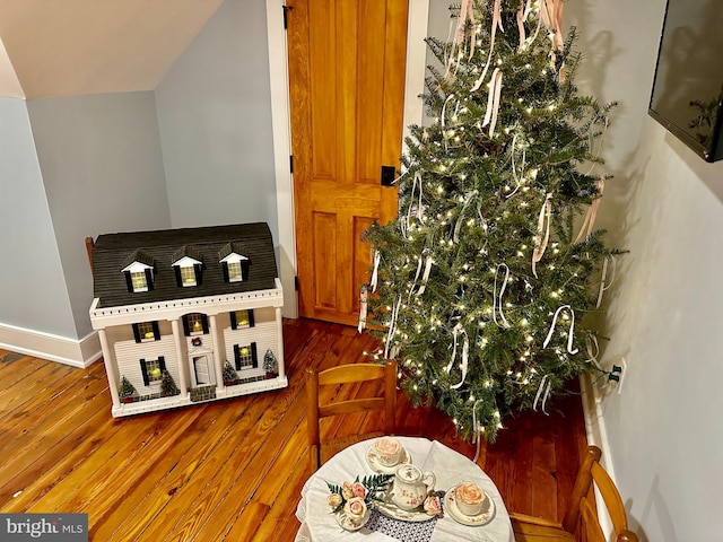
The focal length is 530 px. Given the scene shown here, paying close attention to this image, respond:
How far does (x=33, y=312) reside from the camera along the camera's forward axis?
3217mm

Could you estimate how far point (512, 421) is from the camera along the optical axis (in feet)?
9.27

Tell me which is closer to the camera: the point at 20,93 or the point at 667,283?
the point at 667,283

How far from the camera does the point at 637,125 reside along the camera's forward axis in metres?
2.68

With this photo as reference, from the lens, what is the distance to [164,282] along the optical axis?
2.69m

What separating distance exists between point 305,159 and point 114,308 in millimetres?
1458

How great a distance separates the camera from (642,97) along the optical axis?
2.63m

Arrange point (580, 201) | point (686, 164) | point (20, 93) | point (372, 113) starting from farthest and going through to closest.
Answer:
1. point (372, 113)
2. point (20, 93)
3. point (580, 201)
4. point (686, 164)

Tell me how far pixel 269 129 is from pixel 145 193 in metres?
0.96

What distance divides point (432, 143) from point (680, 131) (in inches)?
37.2

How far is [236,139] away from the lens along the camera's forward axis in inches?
135

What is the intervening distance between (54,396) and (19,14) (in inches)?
76.3

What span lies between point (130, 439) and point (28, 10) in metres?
1.99

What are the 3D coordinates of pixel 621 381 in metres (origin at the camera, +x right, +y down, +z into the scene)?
(1.11, 0.47, 2.27)

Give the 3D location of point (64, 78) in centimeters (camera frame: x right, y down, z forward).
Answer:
(-155, -101, 278)

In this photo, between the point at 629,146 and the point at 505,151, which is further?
the point at 629,146

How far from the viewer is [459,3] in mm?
2701

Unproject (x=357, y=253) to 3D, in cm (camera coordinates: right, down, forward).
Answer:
(-3, -12, 349)

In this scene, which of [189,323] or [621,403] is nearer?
[621,403]

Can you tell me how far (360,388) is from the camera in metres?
3.06

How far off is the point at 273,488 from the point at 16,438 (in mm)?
1360

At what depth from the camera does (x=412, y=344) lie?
245cm

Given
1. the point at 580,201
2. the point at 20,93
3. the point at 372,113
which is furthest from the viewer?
the point at 372,113
